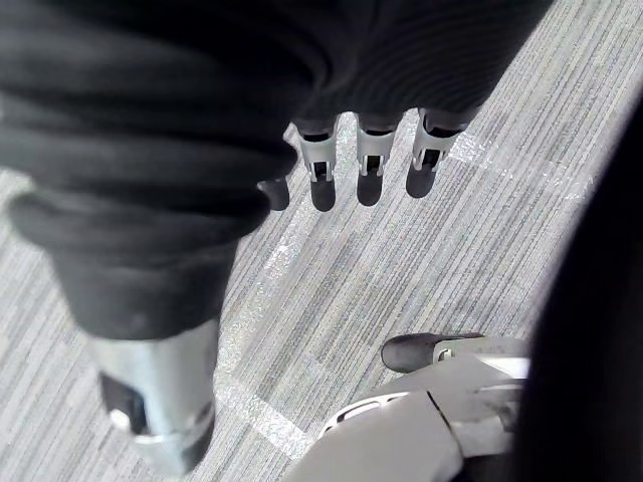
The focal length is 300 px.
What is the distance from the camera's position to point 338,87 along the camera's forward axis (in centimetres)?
7.9

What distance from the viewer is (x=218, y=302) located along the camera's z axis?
7.1 centimetres

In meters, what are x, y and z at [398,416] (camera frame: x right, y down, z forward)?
(0.040, 0.078, 0.144)

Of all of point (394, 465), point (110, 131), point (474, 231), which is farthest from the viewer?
point (474, 231)

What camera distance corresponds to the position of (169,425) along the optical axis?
6.3 cm

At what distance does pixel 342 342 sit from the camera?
611 millimetres

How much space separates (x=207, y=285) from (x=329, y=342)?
58.3 centimetres

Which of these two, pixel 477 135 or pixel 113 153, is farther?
pixel 477 135

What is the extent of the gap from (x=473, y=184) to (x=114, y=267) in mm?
669

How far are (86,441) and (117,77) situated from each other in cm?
97.0

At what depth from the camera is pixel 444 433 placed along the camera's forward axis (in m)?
0.130

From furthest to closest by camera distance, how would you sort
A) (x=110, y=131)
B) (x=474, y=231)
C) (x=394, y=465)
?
1. (x=474, y=231)
2. (x=394, y=465)
3. (x=110, y=131)

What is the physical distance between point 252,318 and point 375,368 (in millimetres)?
276

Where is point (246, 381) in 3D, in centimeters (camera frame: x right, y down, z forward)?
(-14.3, 27.5, 64.4)

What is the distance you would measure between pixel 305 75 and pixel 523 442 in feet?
0.595

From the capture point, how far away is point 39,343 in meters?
0.798

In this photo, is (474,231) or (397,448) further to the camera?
(474,231)

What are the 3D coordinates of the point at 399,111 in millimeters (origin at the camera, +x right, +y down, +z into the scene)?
(28, -45, 98)

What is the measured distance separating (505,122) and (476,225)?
0.222 meters

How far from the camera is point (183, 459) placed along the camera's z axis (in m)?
0.071

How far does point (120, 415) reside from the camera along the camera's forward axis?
63mm

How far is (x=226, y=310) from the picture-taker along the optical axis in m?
0.681

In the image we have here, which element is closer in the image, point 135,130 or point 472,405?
point 135,130
